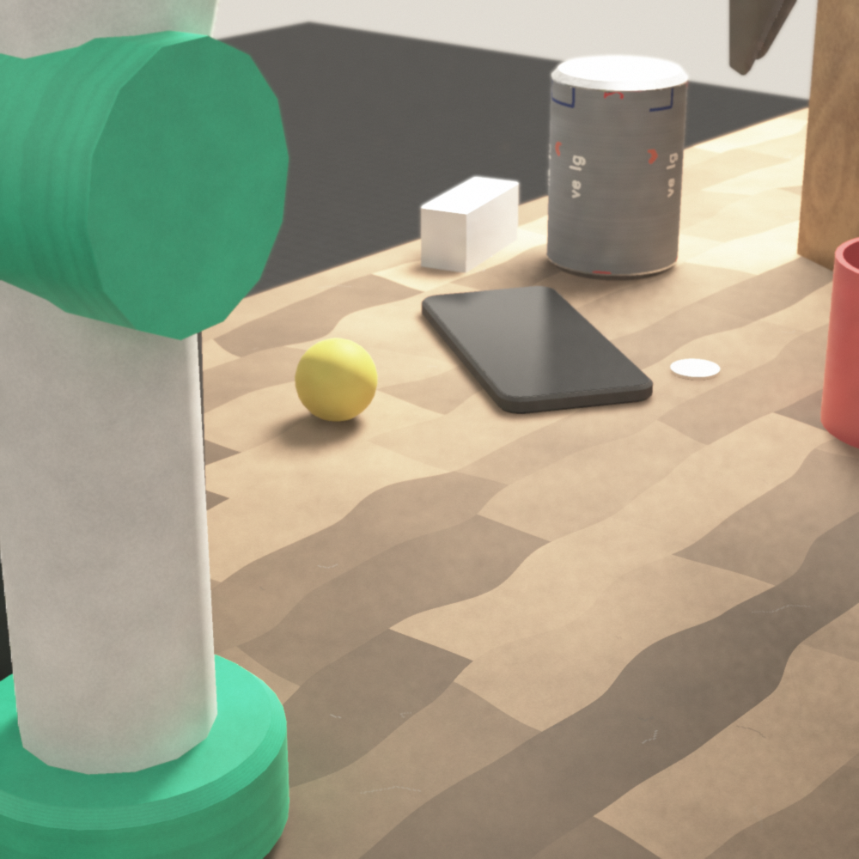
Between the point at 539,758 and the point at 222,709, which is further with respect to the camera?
the point at 539,758

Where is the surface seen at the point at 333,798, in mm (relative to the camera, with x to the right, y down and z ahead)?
(-28, 109, 527)

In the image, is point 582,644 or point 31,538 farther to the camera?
point 582,644

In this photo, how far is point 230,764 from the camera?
1.578 ft

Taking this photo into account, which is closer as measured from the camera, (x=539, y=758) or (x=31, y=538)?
(x=31, y=538)

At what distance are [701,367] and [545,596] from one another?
244 mm

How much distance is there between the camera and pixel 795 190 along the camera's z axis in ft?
3.797

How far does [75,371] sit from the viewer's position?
1.420ft

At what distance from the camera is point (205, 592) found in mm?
483

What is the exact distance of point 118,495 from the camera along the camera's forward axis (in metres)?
0.447

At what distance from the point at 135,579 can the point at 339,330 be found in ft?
1.508

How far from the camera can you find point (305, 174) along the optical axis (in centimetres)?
486.2

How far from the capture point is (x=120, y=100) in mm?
394

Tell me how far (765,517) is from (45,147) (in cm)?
38.8

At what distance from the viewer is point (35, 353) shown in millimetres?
432

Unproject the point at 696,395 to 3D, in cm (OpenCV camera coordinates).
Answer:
(12.3, -1.6, 82.4)

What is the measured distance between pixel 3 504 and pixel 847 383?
42.2cm

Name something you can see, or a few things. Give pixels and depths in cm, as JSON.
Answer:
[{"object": "ball", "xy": [336, 380], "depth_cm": 77.3}, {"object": "can", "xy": [616, 167], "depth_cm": 95.4}]
